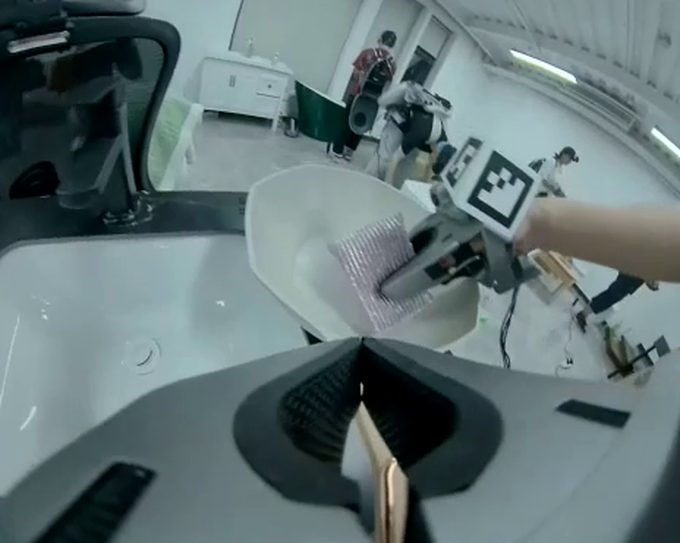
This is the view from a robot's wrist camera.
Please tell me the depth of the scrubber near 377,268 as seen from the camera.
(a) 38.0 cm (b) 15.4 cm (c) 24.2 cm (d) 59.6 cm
c
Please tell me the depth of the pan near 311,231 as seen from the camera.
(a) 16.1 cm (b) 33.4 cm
b
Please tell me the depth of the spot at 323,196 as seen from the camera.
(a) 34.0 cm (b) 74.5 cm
a
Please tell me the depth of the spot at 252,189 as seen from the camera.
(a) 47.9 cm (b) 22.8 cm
b
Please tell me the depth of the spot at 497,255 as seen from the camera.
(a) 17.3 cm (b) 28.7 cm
a
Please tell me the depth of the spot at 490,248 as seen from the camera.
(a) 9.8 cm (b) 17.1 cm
b
